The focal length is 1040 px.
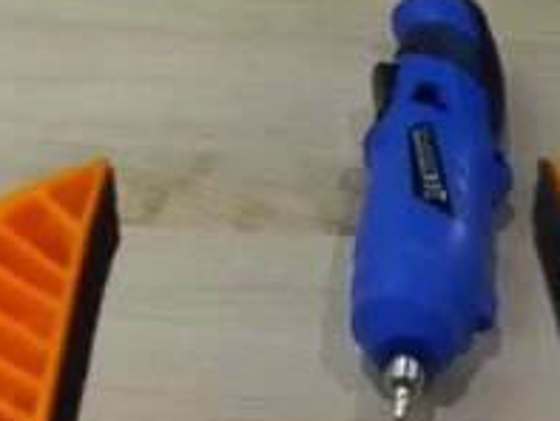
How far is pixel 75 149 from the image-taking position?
44.6cm

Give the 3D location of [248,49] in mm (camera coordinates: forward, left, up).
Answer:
(496, 15, 77)

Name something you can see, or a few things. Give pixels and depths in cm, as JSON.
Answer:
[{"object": "blue screwdriver", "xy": [430, 200], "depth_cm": 35.4}]

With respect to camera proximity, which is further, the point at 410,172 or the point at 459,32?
the point at 459,32

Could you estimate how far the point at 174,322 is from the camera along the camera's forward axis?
1.233 feet

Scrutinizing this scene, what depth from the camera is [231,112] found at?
1.514 feet

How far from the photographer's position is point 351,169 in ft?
1.42

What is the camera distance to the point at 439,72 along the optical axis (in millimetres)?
416

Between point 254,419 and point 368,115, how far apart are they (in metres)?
0.16

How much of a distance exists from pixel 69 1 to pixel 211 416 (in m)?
0.27

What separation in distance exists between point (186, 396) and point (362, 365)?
0.06 meters

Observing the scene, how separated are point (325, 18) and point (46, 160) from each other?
0.525 feet

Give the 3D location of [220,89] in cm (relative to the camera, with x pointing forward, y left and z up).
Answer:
(47.4, 2.7, 5.6)

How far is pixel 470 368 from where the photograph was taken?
0.36m

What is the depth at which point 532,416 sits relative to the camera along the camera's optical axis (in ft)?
1.13

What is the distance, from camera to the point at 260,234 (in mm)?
407

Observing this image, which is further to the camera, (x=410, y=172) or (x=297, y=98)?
(x=297, y=98)
